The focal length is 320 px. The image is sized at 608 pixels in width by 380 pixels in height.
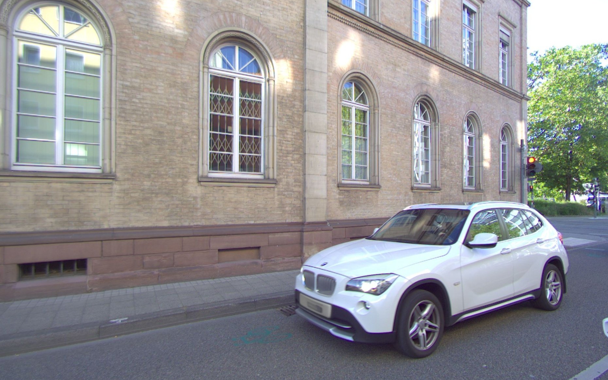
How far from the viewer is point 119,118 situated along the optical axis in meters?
5.35

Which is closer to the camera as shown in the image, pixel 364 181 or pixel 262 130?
pixel 262 130

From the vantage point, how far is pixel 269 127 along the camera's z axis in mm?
6636

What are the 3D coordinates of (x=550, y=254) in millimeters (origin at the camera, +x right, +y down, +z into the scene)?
(3576, 893, 4639)

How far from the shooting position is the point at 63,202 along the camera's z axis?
5021mm

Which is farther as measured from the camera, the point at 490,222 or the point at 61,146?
the point at 61,146

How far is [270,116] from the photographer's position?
6654mm

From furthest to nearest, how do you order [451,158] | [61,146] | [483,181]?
1. [483,181]
2. [451,158]
3. [61,146]

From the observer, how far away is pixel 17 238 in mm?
4690

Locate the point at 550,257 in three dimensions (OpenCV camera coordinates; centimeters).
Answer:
(359, 95, 466)

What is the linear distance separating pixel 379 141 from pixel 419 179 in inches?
102

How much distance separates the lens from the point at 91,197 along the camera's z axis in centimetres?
517

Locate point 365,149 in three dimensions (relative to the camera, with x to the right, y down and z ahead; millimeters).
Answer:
(1669, -1056, 8808)

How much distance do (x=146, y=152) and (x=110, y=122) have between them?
0.70 metres

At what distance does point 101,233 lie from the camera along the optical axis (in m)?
5.20

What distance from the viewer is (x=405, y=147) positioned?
9.56 metres

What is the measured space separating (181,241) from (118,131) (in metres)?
2.05

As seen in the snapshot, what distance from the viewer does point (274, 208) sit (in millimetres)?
6649

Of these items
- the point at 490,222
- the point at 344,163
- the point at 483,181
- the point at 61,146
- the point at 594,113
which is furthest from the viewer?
the point at 594,113

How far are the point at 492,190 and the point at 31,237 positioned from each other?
14.3 metres

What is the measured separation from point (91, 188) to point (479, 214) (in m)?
5.79

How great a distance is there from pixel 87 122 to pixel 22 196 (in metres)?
1.63

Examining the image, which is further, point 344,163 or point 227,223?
point 344,163
